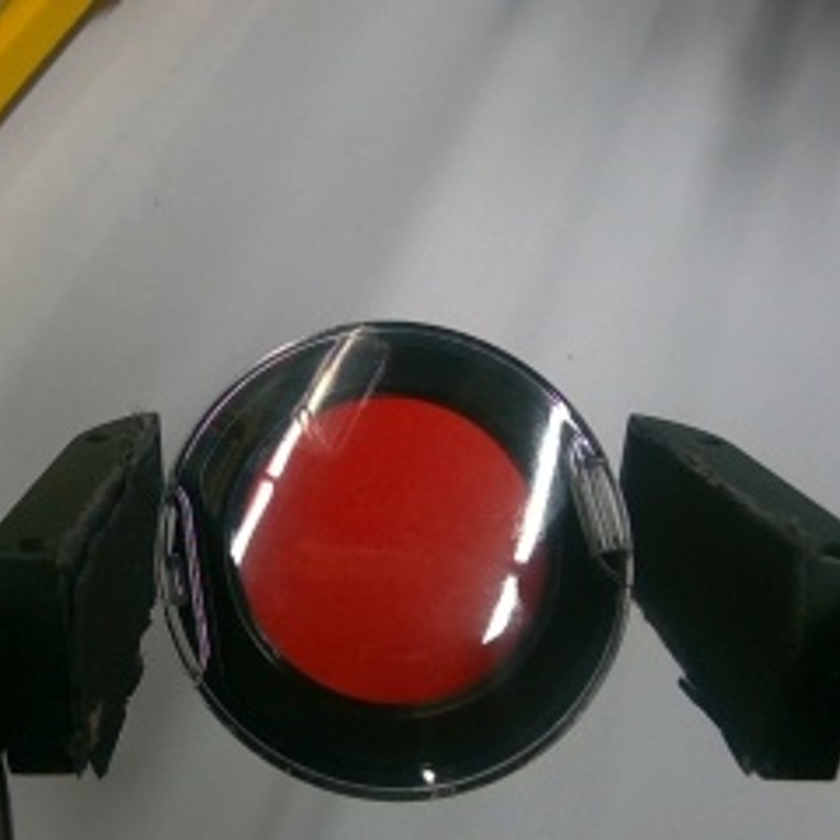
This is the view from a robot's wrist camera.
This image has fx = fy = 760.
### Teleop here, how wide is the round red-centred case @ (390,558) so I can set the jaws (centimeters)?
Looks like 5.3 centimeters.

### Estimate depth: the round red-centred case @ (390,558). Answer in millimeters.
Roughly 85 millimeters from the viewpoint.

